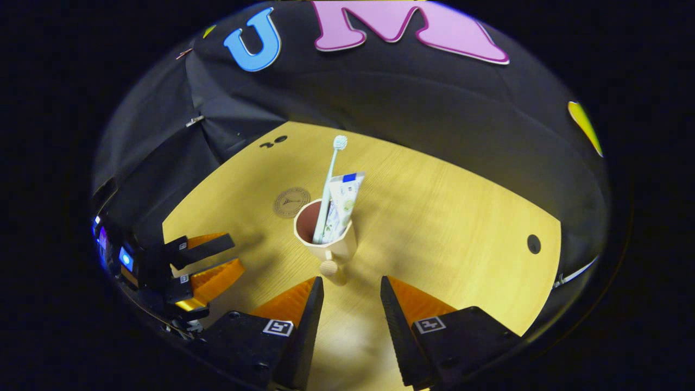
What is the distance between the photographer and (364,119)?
1.465 feet

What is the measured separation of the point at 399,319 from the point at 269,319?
77mm

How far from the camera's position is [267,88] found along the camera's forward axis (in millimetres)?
466

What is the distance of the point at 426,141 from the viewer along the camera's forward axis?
0.387 metres

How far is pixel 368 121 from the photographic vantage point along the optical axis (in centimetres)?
44.5

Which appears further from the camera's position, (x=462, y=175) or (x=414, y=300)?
(x=462, y=175)

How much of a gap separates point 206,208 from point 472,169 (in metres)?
0.773

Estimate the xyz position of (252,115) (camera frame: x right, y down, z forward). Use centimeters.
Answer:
(-47.4, -47.4, 66.8)

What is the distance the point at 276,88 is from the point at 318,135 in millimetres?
264

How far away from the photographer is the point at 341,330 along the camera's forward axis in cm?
18.8

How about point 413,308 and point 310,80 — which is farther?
point 310,80

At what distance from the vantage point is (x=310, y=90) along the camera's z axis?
1.376ft

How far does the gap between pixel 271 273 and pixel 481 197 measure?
0.468 metres

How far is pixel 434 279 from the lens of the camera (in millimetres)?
224

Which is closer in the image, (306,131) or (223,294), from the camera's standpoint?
(223,294)

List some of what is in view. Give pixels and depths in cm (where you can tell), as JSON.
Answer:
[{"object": "cup", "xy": [326, 239]}, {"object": "coaster", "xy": [291, 201], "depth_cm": 37.5}]

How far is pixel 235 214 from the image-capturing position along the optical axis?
37.3 cm

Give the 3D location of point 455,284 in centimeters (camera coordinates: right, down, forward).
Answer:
(17.1, 15.4, 20.9)
